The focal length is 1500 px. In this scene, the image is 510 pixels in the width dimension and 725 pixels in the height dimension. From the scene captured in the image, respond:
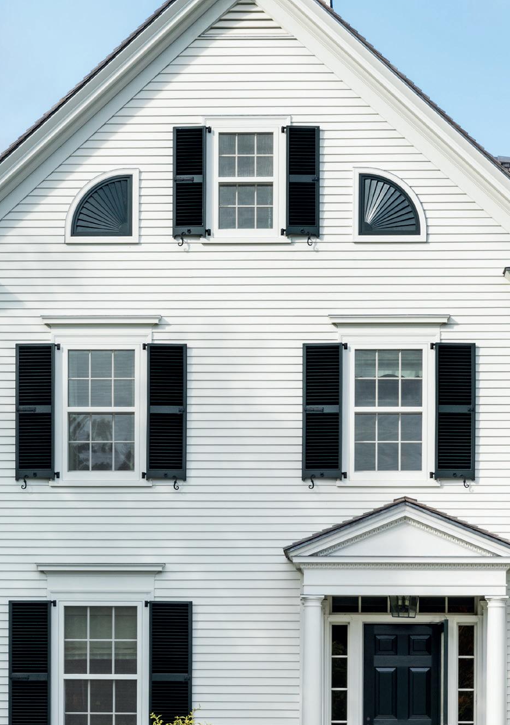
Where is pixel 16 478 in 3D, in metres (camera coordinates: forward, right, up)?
(18.79, -2.98, -1.45)

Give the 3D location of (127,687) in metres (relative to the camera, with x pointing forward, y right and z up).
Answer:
(18.61, -1.57, -4.00)

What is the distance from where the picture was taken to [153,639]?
1857 cm

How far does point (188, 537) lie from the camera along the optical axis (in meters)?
18.7

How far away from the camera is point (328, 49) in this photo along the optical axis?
1898cm

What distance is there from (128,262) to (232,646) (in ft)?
16.3

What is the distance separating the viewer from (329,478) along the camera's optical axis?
18.7 m

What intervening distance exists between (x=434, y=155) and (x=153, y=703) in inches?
301

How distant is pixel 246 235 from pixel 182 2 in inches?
120

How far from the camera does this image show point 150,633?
732 inches

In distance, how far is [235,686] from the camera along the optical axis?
60.8ft

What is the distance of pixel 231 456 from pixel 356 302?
8.16 feet

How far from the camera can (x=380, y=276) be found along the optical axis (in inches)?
744

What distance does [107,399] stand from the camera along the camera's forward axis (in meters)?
18.8

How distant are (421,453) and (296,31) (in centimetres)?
559

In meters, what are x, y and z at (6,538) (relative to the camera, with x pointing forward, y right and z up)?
(18.77, -3.09, -2.19)

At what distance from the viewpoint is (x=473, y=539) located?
59.1ft

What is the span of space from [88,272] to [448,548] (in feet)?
18.5
